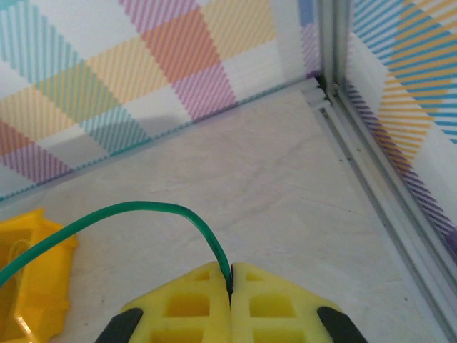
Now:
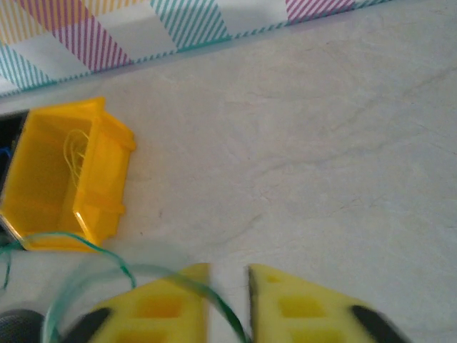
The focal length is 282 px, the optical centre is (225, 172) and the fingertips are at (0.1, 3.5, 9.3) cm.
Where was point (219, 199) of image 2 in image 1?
[152, 276]
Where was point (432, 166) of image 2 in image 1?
[304, 214]
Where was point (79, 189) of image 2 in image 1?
[20, 294]
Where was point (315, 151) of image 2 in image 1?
[222, 219]
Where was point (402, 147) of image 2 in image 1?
[282, 203]
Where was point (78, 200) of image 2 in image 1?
[20, 304]
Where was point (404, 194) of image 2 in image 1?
[289, 239]
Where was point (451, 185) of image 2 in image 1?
[319, 226]
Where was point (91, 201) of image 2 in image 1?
[33, 303]
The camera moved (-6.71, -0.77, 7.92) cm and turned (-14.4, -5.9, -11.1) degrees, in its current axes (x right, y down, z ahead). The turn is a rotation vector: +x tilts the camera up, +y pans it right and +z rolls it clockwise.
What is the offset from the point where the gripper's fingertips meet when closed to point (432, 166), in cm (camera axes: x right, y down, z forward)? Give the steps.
Same point in image 1: (304, 214)
Lens distortion: small
Corrected for the turn = (304, 214) rotated by (14.4, 5.9, 11.1) degrees = (332, 161)
Parallax in x = 332 - 432 = -100 px
Pixels from centre = 332 - 225 = 107 px
Depth = (focal length × move right - pixels from centre × move ahead) / parallax = (282 × (-6.71) - 107 × 7.92) / (-100) = (-1892.22 - 847.44) / (-100) = -2739.66 / (-100) = 27.4 cm
Right of the camera ≈ 20.4 cm
Down from the camera ≈ -0.6 cm
From the fingertips = (right, down, depth) - fingertips = (20.4, -0.6, 27.4) - (0.1, 3.5, 9.3) = (20.3, -4.1, 18.1) cm
Would the fingertips close on that exact spot? no
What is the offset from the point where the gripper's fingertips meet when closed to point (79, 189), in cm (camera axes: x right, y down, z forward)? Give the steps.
Same point in image 1: (20, 294)
Lens distortion: small, but there's too little parallax to triangulate reliably
Depth ≈ 29.6 cm
Right of the camera = (x - centre x) × depth / focal length = (79 - 225) × 29.6 / 282 = -15.3 cm
Down from the camera = (y - centre y) × depth / focal length = (189 - 172) × 29.6 / 282 = 1.8 cm
From the fingertips = (right, down, depth) - fingertips = (-15.3, 1.8, 29.6) - (0.1, 3.5, 9.3) = (-15.4, -1.7, 20.3) cm
Would the fingertips close on that exact spot? no
